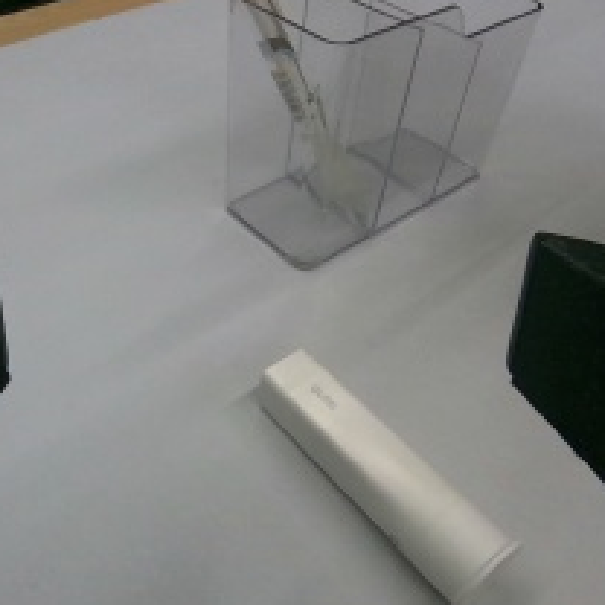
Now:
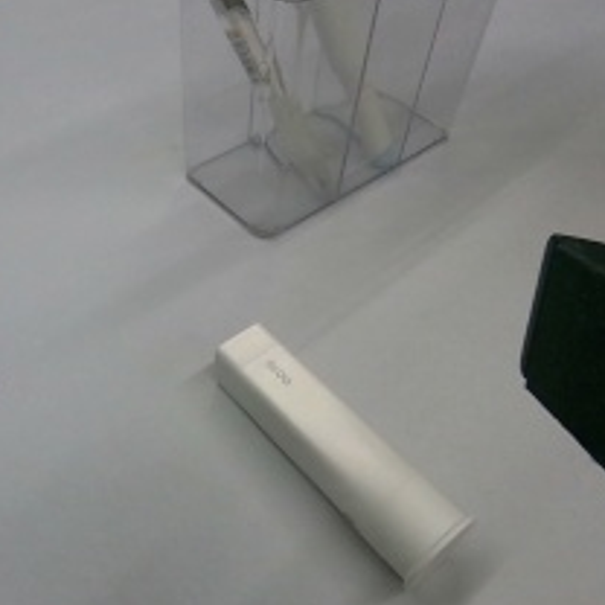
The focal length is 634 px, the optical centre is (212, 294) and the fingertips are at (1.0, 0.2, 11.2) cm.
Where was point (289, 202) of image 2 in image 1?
[327, 234]
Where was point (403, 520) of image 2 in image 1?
[449, 543]
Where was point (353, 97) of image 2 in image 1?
[391, 136]
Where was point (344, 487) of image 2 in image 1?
[389, 510]
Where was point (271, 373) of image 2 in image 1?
[317, 398]
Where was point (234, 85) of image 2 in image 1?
[274, 122]
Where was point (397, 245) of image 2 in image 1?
[432, 279]
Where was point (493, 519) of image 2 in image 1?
[539, 545]
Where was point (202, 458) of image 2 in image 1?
[246, 479]
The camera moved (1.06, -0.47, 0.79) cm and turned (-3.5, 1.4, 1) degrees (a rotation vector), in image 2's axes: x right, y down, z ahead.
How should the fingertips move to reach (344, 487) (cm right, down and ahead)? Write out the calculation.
In image 1: (389, 510)
Lens distortion: small
With the camera's turn undone = (389, 510) rotated by (3.5, -1.4, -1) degrees = (373, 463)
Disparity in x = 373 - 344 = 29 px
Pixels from centre = 373 - 212 = 161 px
Depth = (focal length * move right - pixels from centre * move ahead) / disparity = (634 * 1.06 - 161 * 0.79) / 29 = (672.04 - 127.19) / 29 = 544.85 / 29 = 18.8 cm
Right of the camera = (x - centre x) * depth / focal length = (344 - 212) * 18.8 / 634 = 3.9 cm
Down from the camera = (y - centre y) * depth / focal length = (487 - 294) * 18.8 / 634 = 5.7 cm
Offset = (right, down, depth) - fingertips = (3.9, 5.7, 18.8) - (1.0, 0.2, 11.2) = (2.9, 5.5, 7.6) cm
Would the fingertips close on that exact spot? no
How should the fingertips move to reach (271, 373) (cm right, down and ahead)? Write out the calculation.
In image 1: (317, 398)
Lens distortion: small
With the camera's turn undone = (317, 398) rotated by (3.5, -1.4, -1) degrees = (302, 357)
Disparity in x = 302 - 271 = 31 px
Pixels from centre = 302 - 212 = 90 px
Depth = (focal length * move right - pixels from centre * move ahead) / disparity = (634 * 1.06 - 90 * 0.79) / 31 = (672.04 - 71.1) / 31 = 600.94 / 31 = 19.4 cm
Right of the camera = (x - centre x) * depth / focal length = (271 - 212) * 19.4 / 634 = 1.8 cm
Down from the camera = (y - centre y) * depth / focal length = (373 - 294) * 19.4 / 634 = 2.4 cm
Offset = (right, down, depth) - fingertips = (1.8, 2.4, 19.4) - (1.0, 0.2, 11.2) = (0.8, 2.2, 8.2) cm
Would the fingertips close on that exact spot? no
